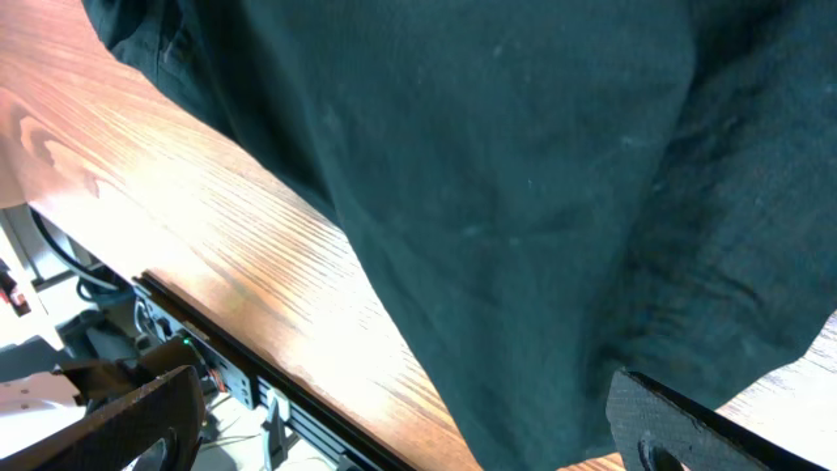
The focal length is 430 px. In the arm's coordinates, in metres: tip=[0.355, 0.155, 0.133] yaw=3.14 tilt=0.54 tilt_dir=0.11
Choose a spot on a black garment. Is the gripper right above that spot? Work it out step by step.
Black garment: pixel (563, 157)
Going straight down, the gripper lands at: (562, 197)
Error right in the picture ≈ -0.003 m
Error up in the picture ≈ 0.018 m
Picture right, in the arm's axes = (cos(yaw), sin(yaw)) = (cos(3.14), sin(3.14)) = (-1.000, 0.002)
Picture up, in the arm's axes = (-sin(yaw), cos(yaw)) = (-0.002, -1.000)
Move = error right × picture right + error up × picture up = -0.003 × (-1.000, 0.002) + 0.018 × (-0.002, -1.000) = (0.003, -0.018) m
Target = tip + move = (0.355, 0.155) + (0.003, -0.018) = (0.358, 0.137) m
Distance to move = √(0.003² + (-0.018)²) = 0.018 m
Lined up (within 0.02 m)? 0.018 < 0.02, so yes
